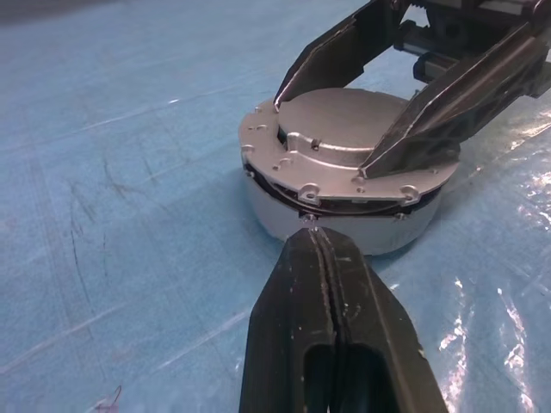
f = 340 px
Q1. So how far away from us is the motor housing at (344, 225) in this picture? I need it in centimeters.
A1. 12.9 centimeters from the camera.

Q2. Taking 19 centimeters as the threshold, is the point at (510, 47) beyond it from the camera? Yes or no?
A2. no

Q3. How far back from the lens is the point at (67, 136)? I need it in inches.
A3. 9.0 inches from the camera.

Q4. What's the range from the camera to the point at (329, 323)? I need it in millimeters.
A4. Estimated at 62 millimeters.

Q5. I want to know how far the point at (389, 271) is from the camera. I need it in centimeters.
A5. It's 15.1 centimeters away.

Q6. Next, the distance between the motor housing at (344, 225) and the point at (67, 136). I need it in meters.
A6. Close to 0.203 meters.

